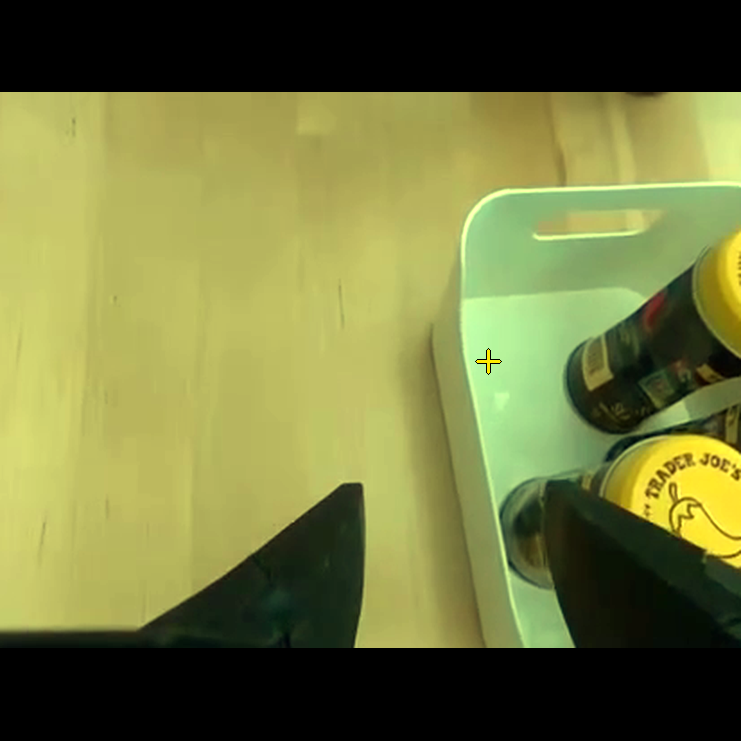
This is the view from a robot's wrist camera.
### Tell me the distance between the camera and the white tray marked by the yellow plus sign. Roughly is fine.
28 centimeters.

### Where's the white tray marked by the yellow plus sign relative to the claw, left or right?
Right.

